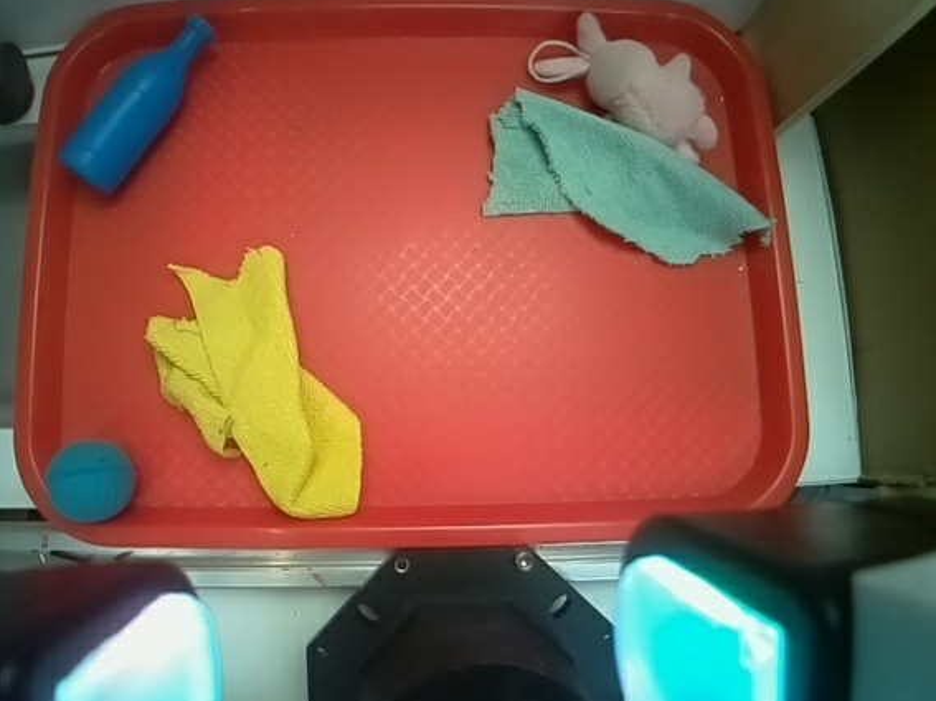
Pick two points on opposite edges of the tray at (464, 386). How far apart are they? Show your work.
Physical size ≈ 41.8 cm
Edge pixels: (25, 271), (791, 271)
Size in pixels = 791 − 25 = 766 px
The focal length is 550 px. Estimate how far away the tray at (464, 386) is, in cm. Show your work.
Depth = focal length × physical size / size in pixels = 550 × 41.8 / 766 = 30.0 cm
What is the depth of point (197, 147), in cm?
30.3
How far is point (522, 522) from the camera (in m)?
0.276
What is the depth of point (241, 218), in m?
0.300
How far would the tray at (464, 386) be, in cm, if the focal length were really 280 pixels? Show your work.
Depth = focal length × physical size / size in pixels = 280 × 41.8 / 766 = 15.3 cm
